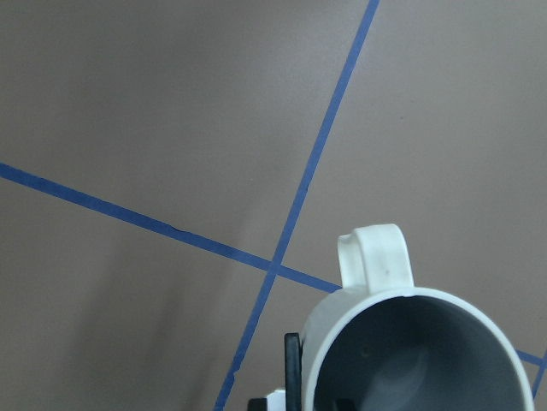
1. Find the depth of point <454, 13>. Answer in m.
0.414 meters
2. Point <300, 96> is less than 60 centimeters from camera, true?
yes
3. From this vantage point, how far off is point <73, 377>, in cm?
32.2 centimeters
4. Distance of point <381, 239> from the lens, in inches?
6.2 inches
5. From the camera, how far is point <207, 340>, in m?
0.356 meters
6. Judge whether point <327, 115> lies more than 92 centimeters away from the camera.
no
